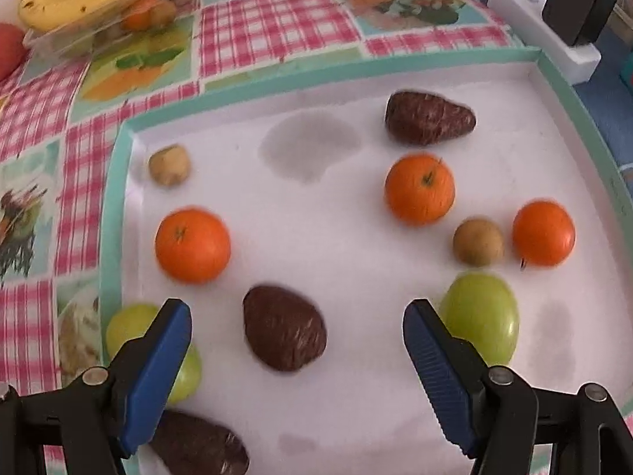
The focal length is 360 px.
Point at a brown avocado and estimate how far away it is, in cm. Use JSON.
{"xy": [285, 327], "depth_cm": 14.5}
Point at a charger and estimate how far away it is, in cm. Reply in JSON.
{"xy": [571, 9], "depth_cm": 17.9}
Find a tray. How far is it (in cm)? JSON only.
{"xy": [116, 219], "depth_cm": 18.8}
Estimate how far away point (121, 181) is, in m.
0.200
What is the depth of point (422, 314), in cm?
9.8
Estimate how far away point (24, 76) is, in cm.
32.4
